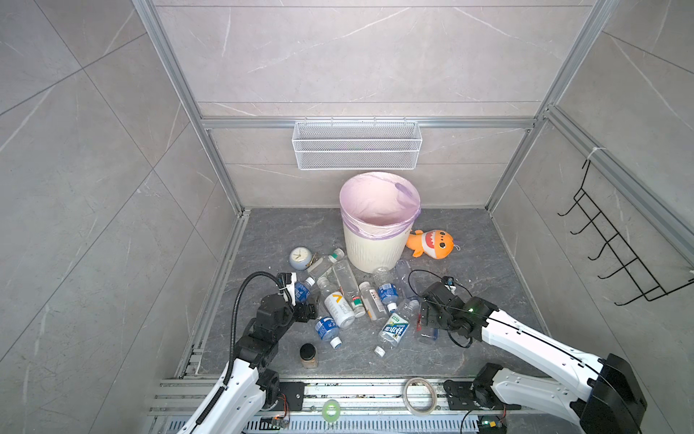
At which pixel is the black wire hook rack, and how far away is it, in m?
(689, 283), 0.523 m
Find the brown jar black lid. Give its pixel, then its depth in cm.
(308, 359), 73.2 cm
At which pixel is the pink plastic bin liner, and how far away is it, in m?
(375, 205), 1.029 m
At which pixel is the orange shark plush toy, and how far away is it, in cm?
(436, 244), 99.1 cm
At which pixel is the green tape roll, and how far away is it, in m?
(331, 409), 0.741 m
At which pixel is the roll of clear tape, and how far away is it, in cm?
(416, 413), 72.0 cm
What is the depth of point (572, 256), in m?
0.84
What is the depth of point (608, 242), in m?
0.70
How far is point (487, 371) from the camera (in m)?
0.68
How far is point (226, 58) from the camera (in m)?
0.79
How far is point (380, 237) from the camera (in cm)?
80.4
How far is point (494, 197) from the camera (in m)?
1.21
